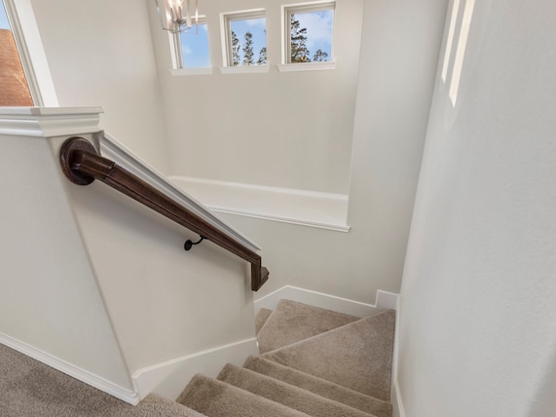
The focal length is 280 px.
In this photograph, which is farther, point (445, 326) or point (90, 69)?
point (90, 69)

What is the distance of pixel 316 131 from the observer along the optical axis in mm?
3079

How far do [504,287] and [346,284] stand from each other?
2.23 metres

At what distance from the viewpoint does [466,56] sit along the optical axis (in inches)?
38.5

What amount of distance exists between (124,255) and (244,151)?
9.01 feet

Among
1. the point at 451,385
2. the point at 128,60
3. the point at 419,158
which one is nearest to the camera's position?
the point at 451,385

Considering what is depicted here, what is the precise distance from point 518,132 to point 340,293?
239cm

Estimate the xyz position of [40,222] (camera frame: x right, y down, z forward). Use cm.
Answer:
(-68, 4, 83)

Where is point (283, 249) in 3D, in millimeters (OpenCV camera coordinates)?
(64, 411, 2773)

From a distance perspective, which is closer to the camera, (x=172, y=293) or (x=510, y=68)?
(x=510, y=68)

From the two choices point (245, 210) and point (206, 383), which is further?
point (245, 210)

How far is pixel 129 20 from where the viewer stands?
3244mm

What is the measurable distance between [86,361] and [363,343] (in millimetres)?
1872

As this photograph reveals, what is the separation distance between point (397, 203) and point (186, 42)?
10.4 ft

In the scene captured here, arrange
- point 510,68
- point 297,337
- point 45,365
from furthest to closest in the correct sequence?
point 297,337 → point 45,365 → point 510,68

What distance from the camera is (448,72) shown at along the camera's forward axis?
4.43 ft

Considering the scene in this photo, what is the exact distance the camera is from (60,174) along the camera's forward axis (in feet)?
2.37

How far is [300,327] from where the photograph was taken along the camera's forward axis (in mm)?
2605

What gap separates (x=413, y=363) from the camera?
1206mm

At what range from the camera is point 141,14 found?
335cm

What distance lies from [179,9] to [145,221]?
1.82 m

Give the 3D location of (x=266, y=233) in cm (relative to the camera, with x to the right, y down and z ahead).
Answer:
(-11, 25, 280)

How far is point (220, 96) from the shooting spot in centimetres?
342
